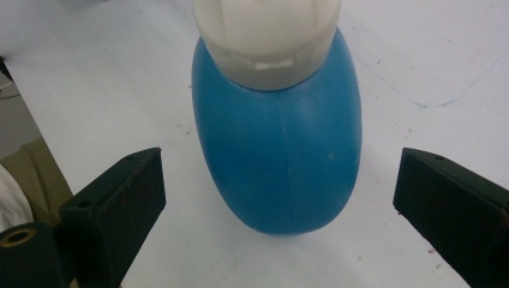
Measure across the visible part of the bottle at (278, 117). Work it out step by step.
True span ≈ 4.9 cm
Endpoints: (195, 117), (360, 117)
Span in pixels = 360 - 195 = 165 px
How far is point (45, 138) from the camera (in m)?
0.27
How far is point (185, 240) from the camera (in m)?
0.22
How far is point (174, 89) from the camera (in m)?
0.28
